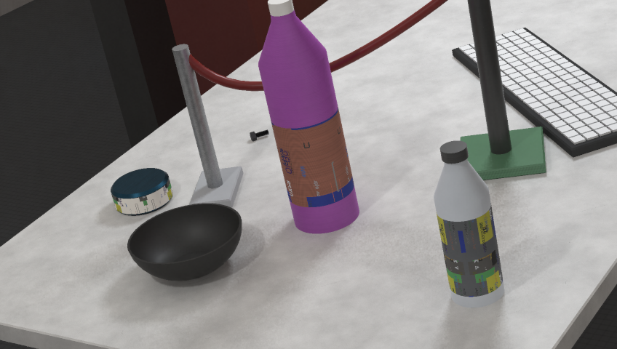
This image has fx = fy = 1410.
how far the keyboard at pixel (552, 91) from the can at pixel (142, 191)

0.6 m

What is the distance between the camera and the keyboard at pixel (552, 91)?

2.0 m

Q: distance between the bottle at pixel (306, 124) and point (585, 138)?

0.4 m

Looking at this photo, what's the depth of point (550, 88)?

2.0 m

